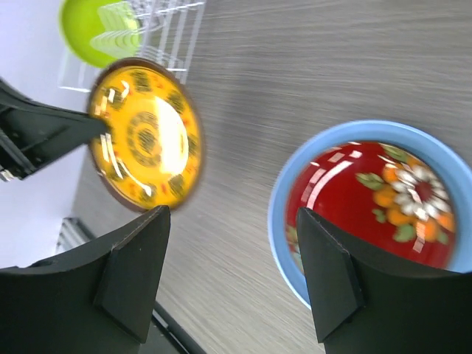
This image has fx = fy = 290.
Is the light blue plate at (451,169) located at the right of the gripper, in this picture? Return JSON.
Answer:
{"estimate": true}
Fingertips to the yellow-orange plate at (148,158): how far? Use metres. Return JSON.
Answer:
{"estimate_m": 0.171}
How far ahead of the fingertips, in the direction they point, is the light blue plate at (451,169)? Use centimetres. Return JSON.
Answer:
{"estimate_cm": 7.1}
